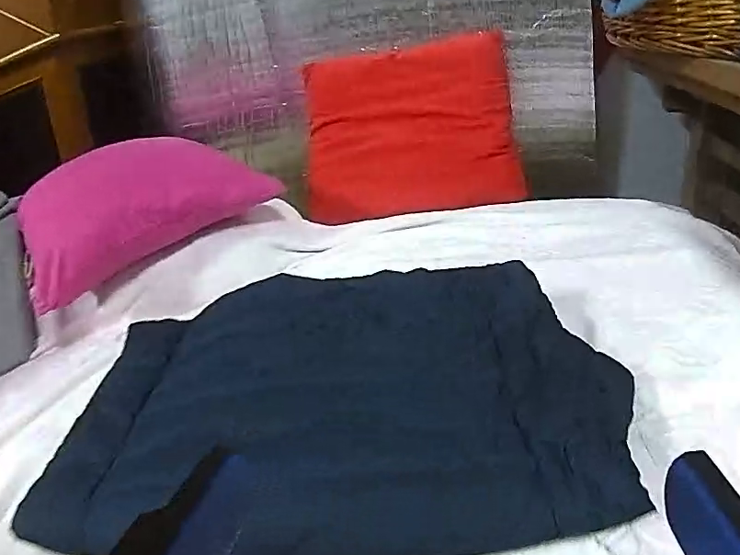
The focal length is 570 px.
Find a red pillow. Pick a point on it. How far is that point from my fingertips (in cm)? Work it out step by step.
Where the fingertips would meet: at (455, 450), depth ≈ 12.9 cm
Red pillow: at (408, 129), depth ≈ 103.3 cm
Ahead = object depth - fingertip depth = 103.3 - 12.9 = 90.4 cm
Right of the fingertips ≈ -8.0 cm
Down from the fingertips ≈ -34.7 cm
Straight-line distance = sqrt(ahead^2 + right^2 + down^2) = sqrt(90.4^2 + (-8.0)^2 + (-34.7)^2) = 97.2 cm
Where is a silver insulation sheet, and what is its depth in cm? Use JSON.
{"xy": [230, 16], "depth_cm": 104.1}
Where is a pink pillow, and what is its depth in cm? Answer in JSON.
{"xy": [118, 204], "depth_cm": 68.9}
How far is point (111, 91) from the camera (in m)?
1.046
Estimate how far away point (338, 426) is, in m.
0.402
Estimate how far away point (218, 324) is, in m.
0.534
